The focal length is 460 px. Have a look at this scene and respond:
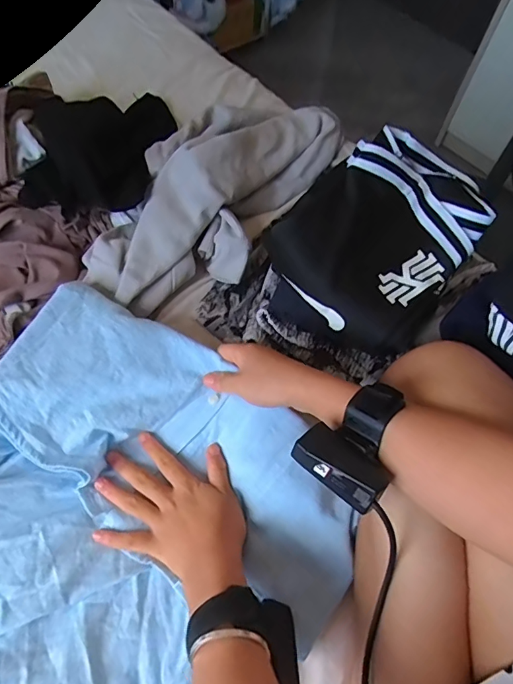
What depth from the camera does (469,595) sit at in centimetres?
34.0

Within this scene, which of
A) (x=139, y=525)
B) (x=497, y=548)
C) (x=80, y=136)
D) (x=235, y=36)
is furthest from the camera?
(x=235, y=36)

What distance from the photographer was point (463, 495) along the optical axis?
0.31 m

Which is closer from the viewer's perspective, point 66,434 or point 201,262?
point 66,434

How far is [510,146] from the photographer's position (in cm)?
118.0

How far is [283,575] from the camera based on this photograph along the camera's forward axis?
15.73 inches

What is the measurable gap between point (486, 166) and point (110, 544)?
1.51 meters

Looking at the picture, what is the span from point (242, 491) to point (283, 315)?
7.69 inches

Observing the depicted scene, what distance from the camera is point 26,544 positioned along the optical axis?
0.41 m

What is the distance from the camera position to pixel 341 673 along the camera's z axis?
1.276ft

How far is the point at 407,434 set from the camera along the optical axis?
0.34m

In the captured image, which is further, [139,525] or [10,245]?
[10,245]

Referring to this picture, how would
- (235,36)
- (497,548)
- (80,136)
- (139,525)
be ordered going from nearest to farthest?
(497,548), (139,525), (80,136), (235,36)

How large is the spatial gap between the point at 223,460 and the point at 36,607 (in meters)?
0.20

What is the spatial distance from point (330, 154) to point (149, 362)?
0.41m

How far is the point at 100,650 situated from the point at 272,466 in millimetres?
203

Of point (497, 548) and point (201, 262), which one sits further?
point (201, 262)

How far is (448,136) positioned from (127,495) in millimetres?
1494

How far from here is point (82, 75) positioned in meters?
0.75

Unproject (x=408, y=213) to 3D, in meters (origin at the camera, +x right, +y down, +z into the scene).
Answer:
(0.157, -0.133, 0.480)

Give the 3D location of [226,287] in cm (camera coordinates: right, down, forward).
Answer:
(-3.7, -6.6, 56.5)

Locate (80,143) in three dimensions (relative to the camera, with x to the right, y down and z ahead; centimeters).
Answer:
(-19.5, -22.0, 51.6)

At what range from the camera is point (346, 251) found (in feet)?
1.51
